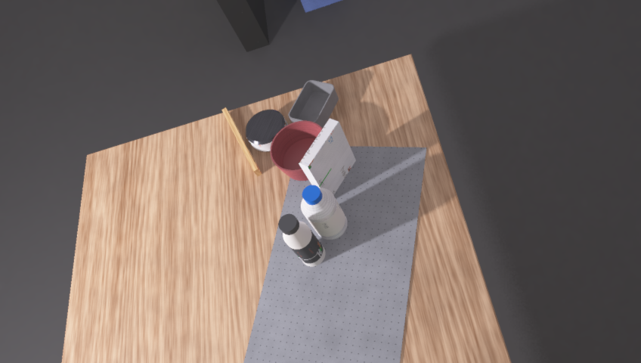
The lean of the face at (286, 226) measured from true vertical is 89 degrees.
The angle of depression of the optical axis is 56 degrees.
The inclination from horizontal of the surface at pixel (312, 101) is 1 degree.
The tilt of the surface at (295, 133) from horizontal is 81 degrees.
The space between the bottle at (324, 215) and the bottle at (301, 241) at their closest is 0.011 m.
